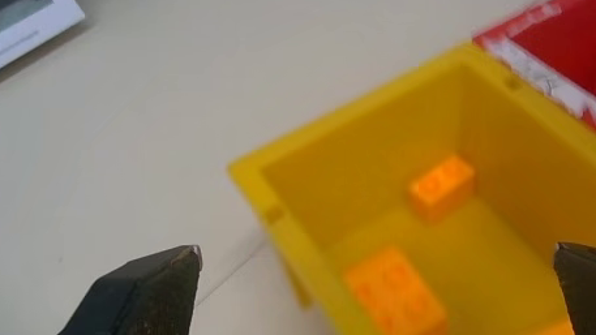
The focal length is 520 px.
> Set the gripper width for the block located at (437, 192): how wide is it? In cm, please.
2.4 cm
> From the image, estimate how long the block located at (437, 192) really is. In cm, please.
3.4 cm
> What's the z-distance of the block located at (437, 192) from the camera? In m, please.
0.254 m
